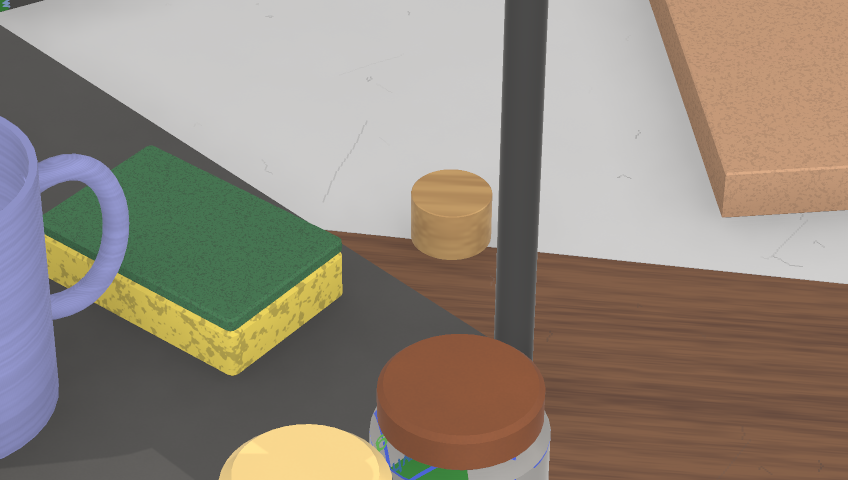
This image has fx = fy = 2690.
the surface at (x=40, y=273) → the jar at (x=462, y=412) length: 0.19 m
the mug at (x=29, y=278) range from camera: 0.97 m
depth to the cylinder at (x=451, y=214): 1.11 m
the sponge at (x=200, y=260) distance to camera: 1.04 m
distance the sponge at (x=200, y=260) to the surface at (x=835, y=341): 0.26 m
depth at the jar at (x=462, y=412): 0.87 m
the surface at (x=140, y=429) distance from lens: 1.01 m
